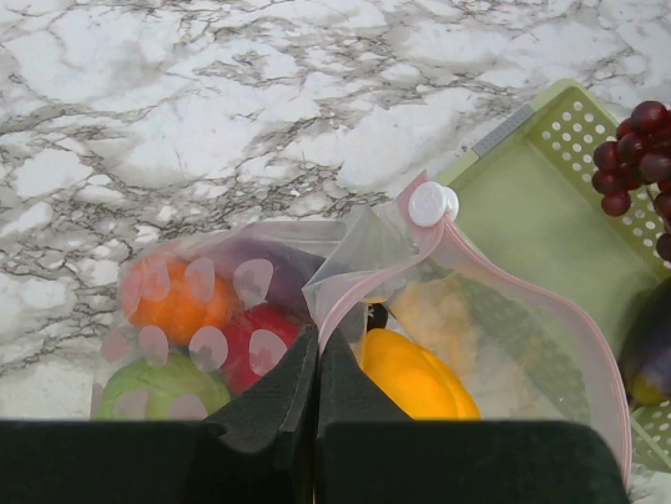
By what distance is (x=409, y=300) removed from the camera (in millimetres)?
434

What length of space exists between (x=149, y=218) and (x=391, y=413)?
37.3cm

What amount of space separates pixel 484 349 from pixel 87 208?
0.36 metres

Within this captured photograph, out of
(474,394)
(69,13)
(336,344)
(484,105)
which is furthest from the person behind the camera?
(484,105)

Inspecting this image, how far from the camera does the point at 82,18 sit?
0.47 m

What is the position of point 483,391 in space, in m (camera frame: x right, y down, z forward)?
(0.129, 0.122, 0.419)

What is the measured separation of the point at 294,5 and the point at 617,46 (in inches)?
15.93

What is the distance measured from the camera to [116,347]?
0.34m

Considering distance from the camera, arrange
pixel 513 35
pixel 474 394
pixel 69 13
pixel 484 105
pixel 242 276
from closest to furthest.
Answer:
1. pixel 242 276
2. pixel 474 394
3. pixel 69 13
4. pixel 484 105
5. pixel 513 35

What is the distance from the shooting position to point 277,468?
51 mm

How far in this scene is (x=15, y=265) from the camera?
1.237 feet

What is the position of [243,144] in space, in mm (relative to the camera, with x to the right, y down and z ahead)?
(-84, -98, 454)

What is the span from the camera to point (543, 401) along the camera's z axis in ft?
1.40

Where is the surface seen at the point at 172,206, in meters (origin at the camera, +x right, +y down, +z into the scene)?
(-0.138, -0.038, 0.419)

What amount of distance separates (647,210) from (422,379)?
1.178ft

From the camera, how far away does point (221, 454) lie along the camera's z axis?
40 mm

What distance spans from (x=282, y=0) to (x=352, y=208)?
9.60 inches

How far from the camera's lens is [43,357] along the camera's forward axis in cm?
35.8

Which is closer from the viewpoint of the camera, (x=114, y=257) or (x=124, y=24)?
(x=114, y=257)

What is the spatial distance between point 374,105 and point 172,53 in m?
0.20

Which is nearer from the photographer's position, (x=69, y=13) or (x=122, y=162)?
(x=122, y=162)

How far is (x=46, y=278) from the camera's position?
1.241 ft

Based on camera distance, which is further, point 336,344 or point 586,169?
point 586,169
